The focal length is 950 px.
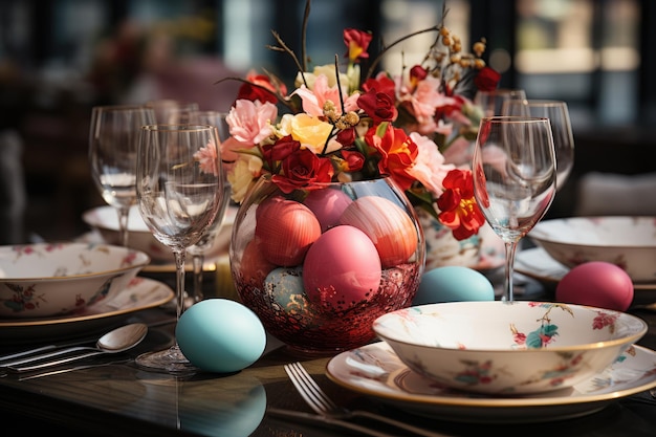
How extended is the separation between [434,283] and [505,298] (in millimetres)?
92

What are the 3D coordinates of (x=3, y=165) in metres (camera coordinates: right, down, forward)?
(-0.82, -0.14, 2.42)

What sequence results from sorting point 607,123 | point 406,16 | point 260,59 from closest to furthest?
point 607,123
point 406,16
point 260,59

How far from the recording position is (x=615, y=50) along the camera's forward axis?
4836 mm

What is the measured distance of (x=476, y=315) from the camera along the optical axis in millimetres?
887

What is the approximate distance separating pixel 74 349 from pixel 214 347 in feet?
0.65

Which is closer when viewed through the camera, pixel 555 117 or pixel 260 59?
pixel 555 117

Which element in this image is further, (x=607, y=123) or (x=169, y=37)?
(x=169, y=37)

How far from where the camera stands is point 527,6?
518 centimetres

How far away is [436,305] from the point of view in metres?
0.89

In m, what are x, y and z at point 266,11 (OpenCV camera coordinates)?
(-0.46, -1.55, 7.11)

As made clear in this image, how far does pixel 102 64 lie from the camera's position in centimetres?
540

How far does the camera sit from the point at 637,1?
15.3 feet

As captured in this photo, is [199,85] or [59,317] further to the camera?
[199,85]

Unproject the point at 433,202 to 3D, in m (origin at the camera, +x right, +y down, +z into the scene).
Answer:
(0.12, -0.02, 1.10)

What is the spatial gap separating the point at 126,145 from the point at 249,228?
0.40 meters

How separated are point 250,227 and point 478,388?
12.6 inches

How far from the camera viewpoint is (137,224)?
157cm

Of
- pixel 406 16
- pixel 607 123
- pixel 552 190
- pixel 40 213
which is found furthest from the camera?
pixel 406 16

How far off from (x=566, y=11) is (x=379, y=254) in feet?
14.3

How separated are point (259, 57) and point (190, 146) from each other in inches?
268

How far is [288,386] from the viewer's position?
88 cm

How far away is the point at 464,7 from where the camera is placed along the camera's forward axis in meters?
5.41
